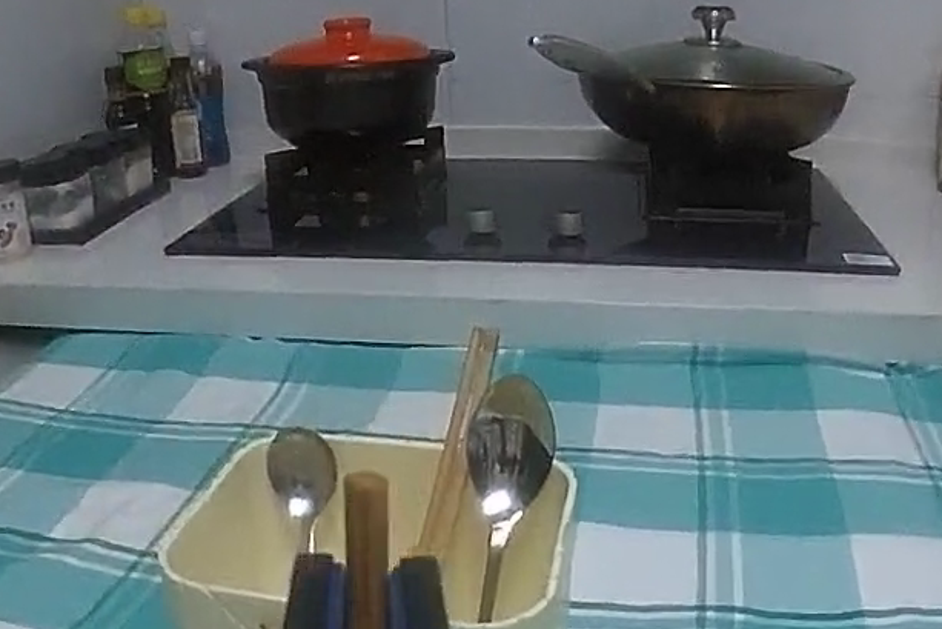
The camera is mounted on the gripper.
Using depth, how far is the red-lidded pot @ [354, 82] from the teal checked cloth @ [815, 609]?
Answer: 744 millimetres
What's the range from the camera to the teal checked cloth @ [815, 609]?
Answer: 475 millimetres
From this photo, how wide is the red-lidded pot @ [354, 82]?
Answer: 200 millimetres
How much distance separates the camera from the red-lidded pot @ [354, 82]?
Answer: 1020 millimetres
